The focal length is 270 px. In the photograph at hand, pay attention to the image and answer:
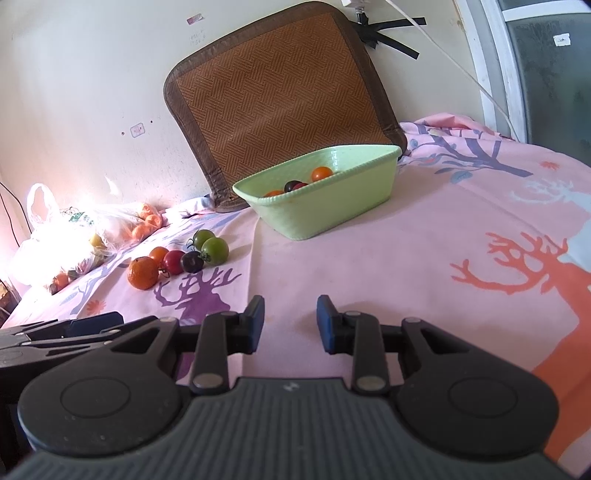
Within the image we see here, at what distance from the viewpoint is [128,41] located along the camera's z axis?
39.2cm

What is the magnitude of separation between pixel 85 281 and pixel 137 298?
212mm

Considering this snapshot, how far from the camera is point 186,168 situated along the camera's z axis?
20.69 inches

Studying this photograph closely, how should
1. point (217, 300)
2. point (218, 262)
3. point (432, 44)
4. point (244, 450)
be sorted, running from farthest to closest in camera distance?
point (432, 44), point (218, 262), point (217, 300), point (244, 450)

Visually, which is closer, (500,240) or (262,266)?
(500,240)

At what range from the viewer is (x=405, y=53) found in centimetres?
42.1

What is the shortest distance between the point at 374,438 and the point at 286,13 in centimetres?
55.9

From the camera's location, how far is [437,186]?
274 millimetres

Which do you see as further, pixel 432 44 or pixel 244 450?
pixel 432 44

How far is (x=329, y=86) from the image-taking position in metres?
0.44

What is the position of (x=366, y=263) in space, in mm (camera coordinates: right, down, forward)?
(59, 20, 202)

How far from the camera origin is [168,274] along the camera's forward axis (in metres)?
0.29

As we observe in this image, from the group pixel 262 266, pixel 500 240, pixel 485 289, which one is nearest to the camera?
pixel 485 289

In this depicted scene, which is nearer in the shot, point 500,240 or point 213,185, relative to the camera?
point 500,240

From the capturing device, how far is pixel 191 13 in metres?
0.38

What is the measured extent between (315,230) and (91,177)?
57.3cm

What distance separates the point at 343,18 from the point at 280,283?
0.48 meters

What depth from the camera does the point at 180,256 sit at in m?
0.29

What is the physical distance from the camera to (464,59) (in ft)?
1.36

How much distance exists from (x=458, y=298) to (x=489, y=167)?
0.788 feet

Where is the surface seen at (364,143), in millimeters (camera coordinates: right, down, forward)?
(142, -175, 482)

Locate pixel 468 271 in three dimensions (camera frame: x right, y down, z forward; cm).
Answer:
(11.8, 2.3, 15.3)
